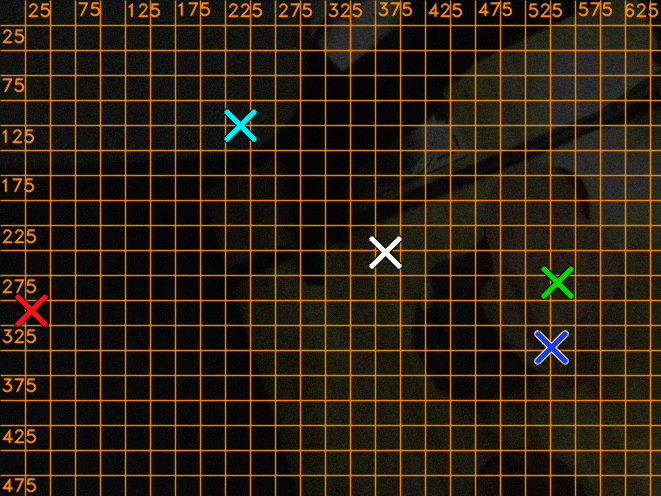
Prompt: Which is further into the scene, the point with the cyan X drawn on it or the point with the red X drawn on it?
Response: the point with the red X drawn on it

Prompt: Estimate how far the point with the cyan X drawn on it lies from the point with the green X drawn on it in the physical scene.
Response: 51 centimeters

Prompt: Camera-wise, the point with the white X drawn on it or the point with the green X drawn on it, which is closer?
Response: the point with the green X drawn on it

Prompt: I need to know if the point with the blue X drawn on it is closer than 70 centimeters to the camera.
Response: yes

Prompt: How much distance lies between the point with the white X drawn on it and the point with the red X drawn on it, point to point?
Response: 44 centimeters

